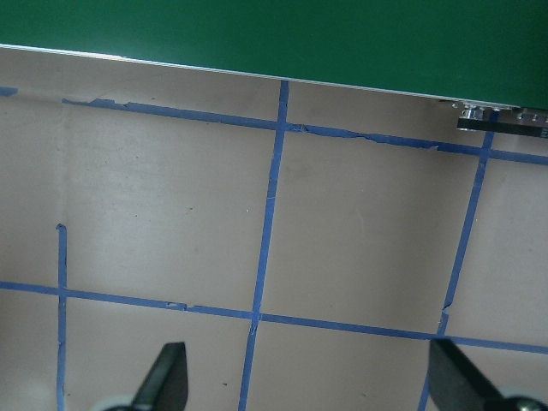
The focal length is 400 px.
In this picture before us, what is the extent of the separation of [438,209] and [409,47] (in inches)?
7.70

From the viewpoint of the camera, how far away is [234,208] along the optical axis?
47.0cm

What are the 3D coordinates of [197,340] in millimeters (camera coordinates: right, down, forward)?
(-105, 176, 508)

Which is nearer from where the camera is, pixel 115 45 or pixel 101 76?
pixel 115 45

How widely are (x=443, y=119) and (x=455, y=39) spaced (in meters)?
0.103

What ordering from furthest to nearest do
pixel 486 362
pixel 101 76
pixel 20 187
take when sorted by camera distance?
pixel 486 362
pixel 20 187
pixel 101 76

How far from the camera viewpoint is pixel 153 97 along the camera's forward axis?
17.41 inches

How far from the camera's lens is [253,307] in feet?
1.629

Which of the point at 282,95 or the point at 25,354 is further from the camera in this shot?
the point at 25,354

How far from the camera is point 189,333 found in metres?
0.506

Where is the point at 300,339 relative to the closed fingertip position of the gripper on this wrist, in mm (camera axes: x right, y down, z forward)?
(17, 114, 346)

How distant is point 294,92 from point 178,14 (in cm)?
14.3

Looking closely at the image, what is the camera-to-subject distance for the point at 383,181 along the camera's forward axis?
46.0 centimetres

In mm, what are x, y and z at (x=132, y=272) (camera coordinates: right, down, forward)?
(-181, 86, 489)

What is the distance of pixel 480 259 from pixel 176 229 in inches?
14.55

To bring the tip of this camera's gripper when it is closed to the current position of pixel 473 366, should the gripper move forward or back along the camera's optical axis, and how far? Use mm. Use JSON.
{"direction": "back", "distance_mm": 37}

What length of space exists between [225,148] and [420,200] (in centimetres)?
23.6

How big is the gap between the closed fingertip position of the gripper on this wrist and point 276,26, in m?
0.298

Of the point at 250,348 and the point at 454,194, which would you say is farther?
the point at 250,348

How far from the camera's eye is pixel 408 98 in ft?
1.442

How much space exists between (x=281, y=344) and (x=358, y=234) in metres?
0.174

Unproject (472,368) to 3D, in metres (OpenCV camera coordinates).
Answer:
(0.059, 0.051, 0.121)

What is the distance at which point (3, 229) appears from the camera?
0.479 metres

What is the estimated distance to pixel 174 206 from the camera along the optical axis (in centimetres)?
47.0

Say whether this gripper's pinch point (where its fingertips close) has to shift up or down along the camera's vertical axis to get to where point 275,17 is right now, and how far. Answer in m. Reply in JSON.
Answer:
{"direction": "up", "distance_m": 0.228}

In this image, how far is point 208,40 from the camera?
36.1 cm

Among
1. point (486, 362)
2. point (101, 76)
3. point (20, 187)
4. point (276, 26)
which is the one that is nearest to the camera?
point (276, 26)
